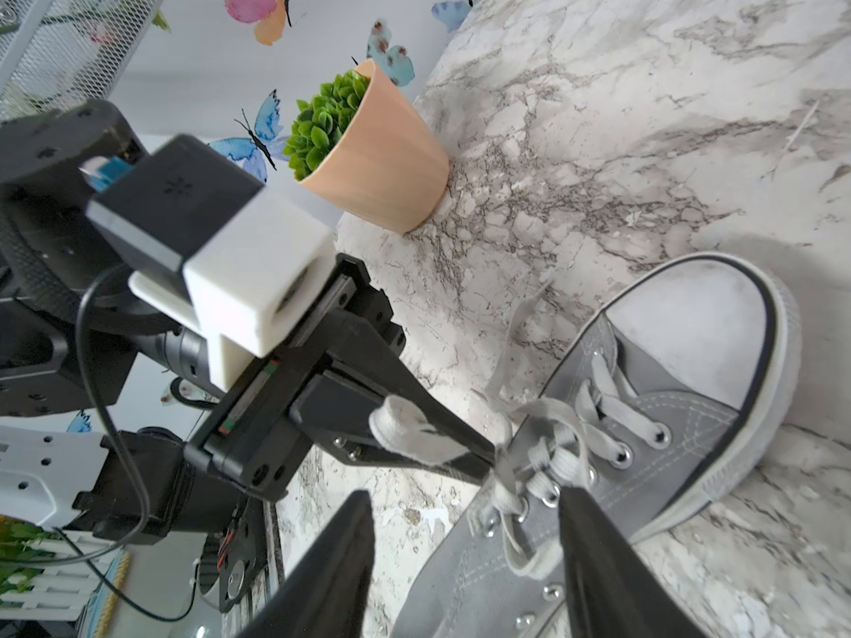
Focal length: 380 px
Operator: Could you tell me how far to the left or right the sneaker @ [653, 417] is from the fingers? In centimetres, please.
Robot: About 7.8cm to the right.
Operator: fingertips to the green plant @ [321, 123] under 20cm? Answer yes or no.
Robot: no
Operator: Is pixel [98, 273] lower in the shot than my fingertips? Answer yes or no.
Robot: No.
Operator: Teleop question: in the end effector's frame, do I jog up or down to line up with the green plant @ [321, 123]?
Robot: The gripper should go up.
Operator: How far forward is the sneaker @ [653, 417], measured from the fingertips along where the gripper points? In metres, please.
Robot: The sneaker @ [653, 417] is 0.054m ahead.
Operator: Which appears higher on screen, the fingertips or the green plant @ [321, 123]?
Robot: The green plant @ [321, 123] is higher in the frame.
